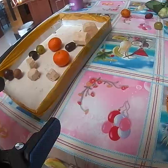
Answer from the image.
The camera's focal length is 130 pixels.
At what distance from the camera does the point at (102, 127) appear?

about 169 millimeters

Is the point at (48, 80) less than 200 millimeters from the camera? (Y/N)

N

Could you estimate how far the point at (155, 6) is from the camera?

about 362 millimeters

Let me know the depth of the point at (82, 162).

about 142 millimeters

